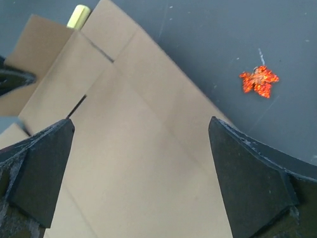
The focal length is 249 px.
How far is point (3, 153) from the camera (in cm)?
9.3
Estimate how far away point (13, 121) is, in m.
0.400
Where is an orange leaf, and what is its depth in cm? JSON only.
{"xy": [259, 79], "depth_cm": 32.5}
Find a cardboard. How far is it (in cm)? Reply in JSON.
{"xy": [134, 145], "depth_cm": 31.0}
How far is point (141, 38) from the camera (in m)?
0.300
